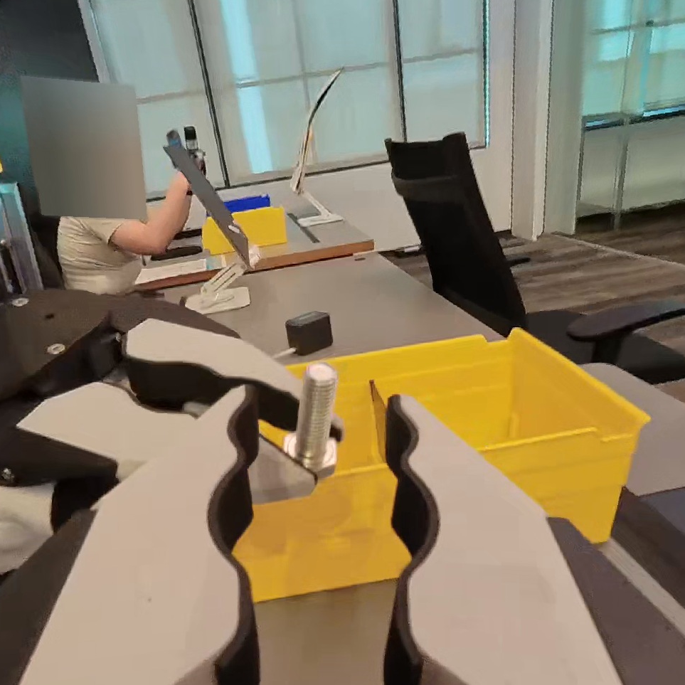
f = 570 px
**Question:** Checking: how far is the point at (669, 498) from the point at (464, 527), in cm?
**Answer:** 43.5 centimetres

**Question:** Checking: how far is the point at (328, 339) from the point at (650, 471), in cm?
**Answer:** 65.3 centimetres

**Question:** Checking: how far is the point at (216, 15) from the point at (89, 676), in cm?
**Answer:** 545.7 centimetres

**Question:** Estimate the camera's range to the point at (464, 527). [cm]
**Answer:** 8.7 centimetres

